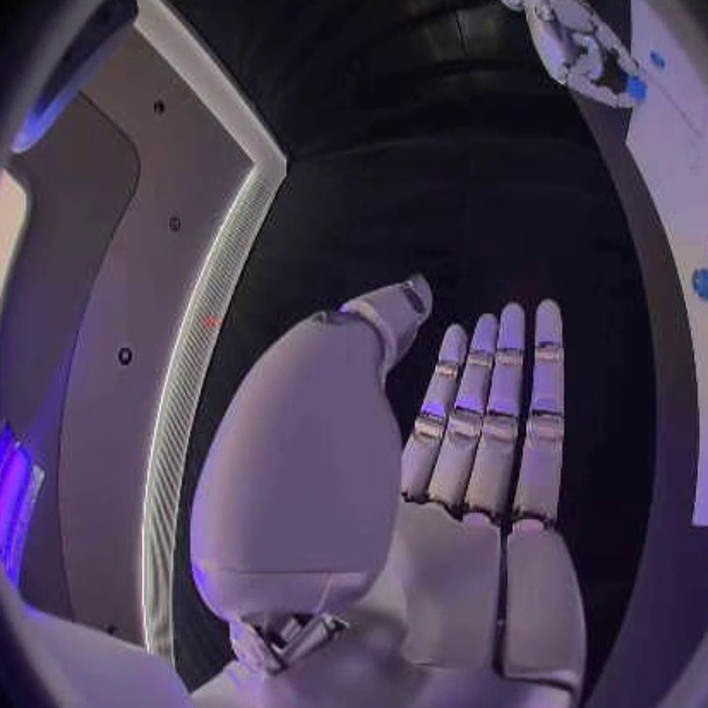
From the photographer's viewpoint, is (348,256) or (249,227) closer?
(348,256)

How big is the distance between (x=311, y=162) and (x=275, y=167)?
1.026 ft

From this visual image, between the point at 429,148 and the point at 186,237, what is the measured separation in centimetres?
130.7

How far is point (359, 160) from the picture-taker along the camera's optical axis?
1.04 m

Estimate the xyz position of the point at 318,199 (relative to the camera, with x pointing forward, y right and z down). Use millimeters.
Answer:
(1088, -191, -623)

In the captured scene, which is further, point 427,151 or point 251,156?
point 251,156

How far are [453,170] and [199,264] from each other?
1361 millimetres

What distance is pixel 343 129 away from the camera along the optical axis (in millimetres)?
1078

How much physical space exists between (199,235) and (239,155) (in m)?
0.50

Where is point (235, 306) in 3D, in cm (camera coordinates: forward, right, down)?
(115.8, -63.1, -20.7)

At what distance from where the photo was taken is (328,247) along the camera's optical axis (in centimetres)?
93.1

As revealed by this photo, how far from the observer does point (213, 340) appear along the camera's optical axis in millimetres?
1161

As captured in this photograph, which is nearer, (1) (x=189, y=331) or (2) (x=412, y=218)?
(2) (x=412, y=218)

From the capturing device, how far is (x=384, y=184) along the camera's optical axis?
897 millimetres

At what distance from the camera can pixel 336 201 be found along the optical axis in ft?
3.31

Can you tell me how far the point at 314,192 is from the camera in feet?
3.70

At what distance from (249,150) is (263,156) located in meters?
0.10

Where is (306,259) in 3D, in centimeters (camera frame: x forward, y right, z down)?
(97.9, -21.1, -32.7)

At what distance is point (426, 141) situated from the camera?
87.2 centimetres

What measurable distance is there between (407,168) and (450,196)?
10.10 inches

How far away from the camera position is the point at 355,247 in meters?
0.86
